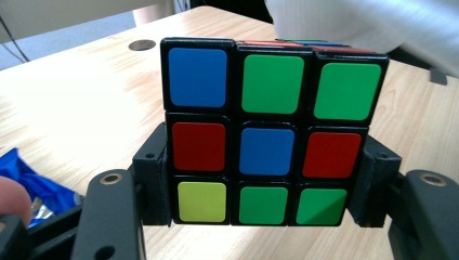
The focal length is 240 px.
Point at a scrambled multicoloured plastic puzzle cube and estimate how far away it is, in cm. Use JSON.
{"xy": [270, 101], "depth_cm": 7.0}
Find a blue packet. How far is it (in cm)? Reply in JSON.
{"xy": [53, 198], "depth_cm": 17.4}
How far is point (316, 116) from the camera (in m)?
0.072
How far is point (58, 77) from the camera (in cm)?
34.8
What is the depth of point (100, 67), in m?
0.371
